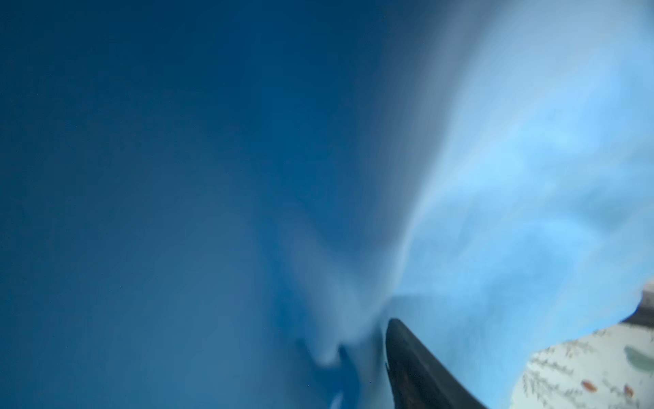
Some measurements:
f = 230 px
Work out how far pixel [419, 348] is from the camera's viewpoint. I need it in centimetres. Depth: 7.7 centimetres.
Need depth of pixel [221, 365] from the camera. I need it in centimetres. Approximately 7.7 centimetres.
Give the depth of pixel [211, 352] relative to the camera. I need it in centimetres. It's 7.9 centimetres away.
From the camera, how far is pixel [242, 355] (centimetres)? 8.8 centimetres, roughly.
